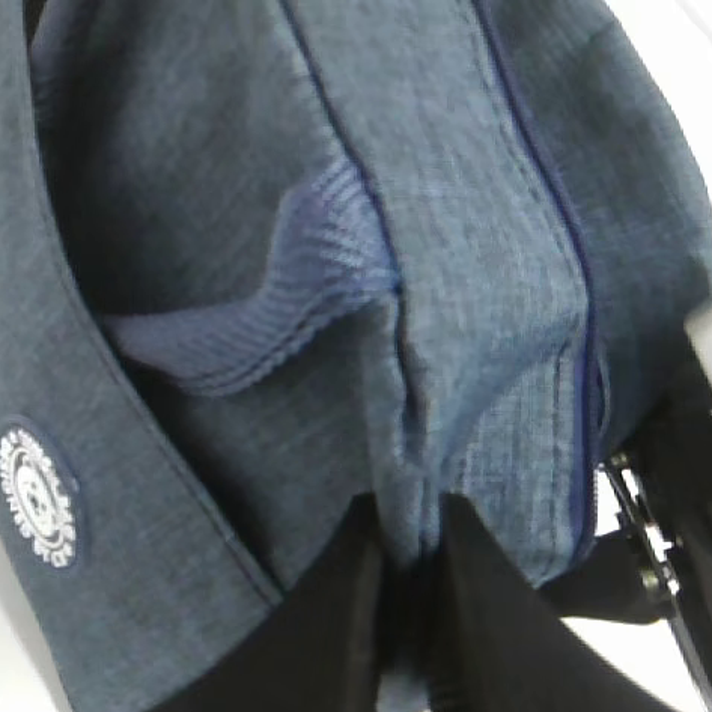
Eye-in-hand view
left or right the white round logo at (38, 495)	left
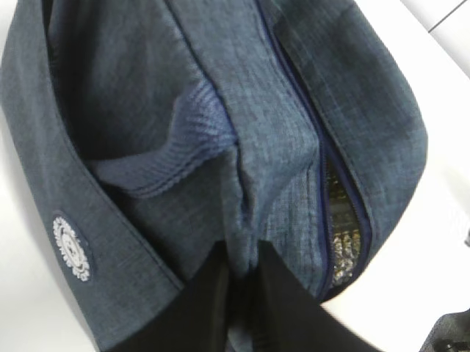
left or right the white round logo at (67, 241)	left
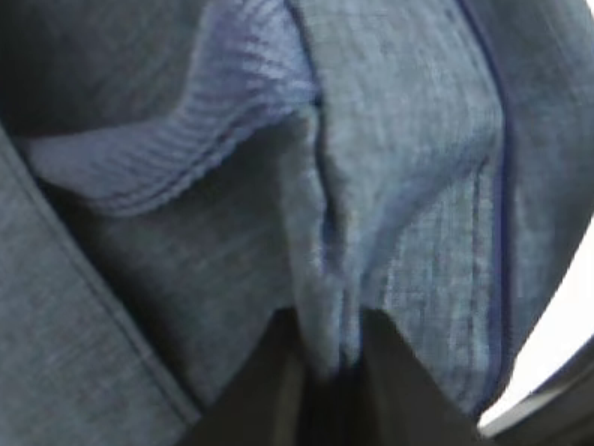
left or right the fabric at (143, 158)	left
